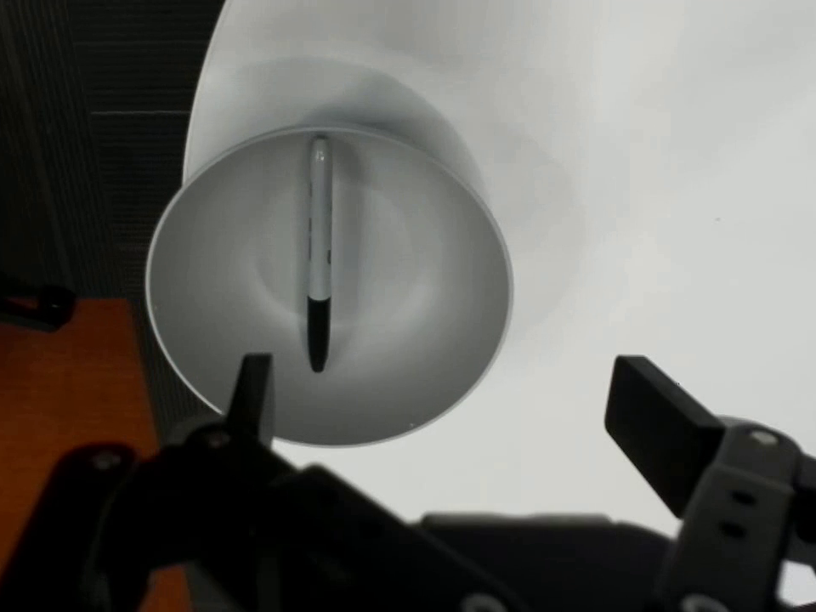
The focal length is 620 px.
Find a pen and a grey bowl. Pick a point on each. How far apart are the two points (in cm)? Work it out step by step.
Pen: at (320, 229), depth ≈ 31.7 cm
Grey bowl: at (436, 358), depth ≈ 34.3 cm
Difference in the image plane ≈ 9.3 cm
Depth difference = 34.3 - 31.7 = 2.6 cm
Total distance = √(difference in the image plane² + depth difference²) = √(9.3² + 2.6²) = 9.7 cm
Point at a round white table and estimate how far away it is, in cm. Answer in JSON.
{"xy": [623, 196], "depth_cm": 32.6}
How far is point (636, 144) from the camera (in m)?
0.311
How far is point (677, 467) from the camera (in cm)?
12.9
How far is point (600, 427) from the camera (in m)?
0.403
